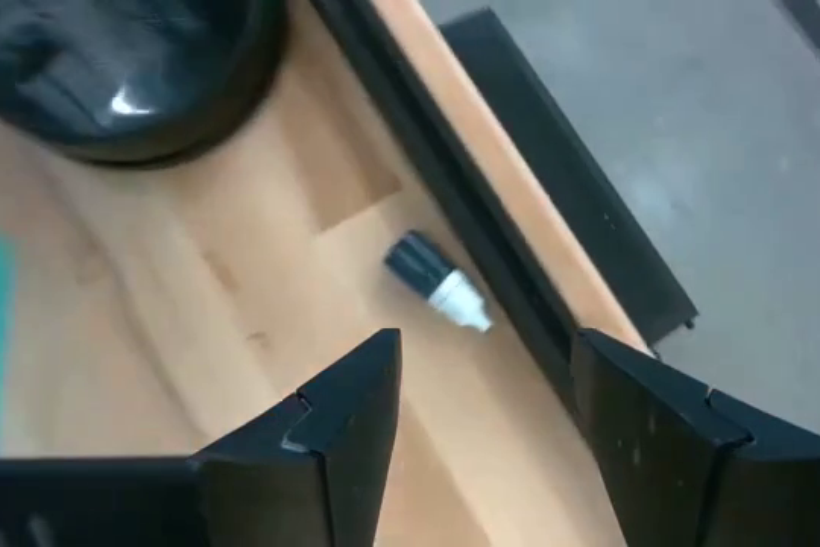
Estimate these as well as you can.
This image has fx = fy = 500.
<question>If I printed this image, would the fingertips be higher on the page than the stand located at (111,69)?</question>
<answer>no</answer>
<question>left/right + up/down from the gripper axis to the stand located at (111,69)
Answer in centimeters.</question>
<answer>14.0 centimetres left, then 6.3 centimetres up</answer>
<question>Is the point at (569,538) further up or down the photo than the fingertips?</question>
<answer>down</answer>
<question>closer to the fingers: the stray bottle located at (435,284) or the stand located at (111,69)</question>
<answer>the stray bottle</answer>
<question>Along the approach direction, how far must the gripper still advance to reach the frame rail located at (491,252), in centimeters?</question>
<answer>~9.0 centimetres</answer>
